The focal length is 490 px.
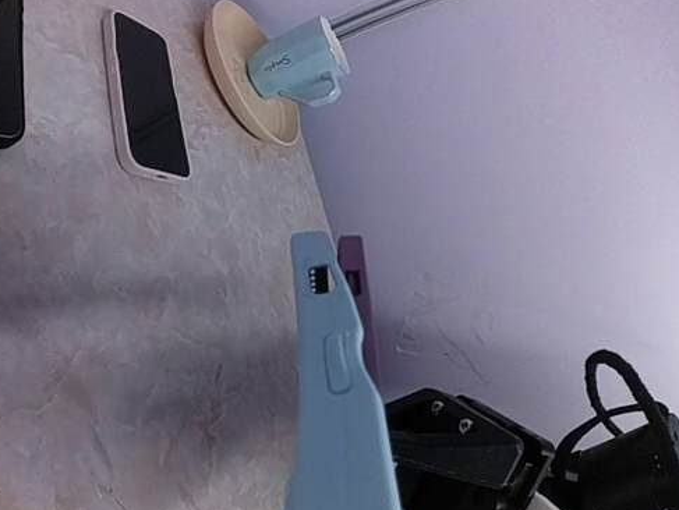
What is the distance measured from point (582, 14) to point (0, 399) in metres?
0.868

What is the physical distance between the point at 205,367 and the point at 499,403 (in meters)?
0.508

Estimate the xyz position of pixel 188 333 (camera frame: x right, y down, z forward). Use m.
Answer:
(-0.107, 0.055, 0.336)

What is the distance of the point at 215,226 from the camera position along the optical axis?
41.9 cm

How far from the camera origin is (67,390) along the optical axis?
22.2cm

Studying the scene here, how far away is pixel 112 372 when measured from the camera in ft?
0.843

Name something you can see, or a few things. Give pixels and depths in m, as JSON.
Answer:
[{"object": "light blue case", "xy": [336, 478], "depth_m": 0.053}]

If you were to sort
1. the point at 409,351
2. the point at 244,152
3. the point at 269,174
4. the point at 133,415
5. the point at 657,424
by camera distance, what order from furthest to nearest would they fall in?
the point at 409,351 → the point at 269,174 → the point at 244,152 → the point at 133,415 → the point at 657,424

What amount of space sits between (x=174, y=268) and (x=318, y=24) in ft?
1.191

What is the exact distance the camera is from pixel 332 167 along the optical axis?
80.6 centimetres

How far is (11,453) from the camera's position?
0.177m

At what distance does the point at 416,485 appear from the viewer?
216 mm

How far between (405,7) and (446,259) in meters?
0.433

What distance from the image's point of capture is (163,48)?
0.394 meters

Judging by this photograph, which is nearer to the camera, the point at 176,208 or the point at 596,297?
the point at 176,208

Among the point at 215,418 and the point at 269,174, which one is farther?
the point at 269,174

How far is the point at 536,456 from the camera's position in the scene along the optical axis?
0.194 metres

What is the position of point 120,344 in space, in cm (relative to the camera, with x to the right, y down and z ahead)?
(-13.0, 5.2, 27.0)
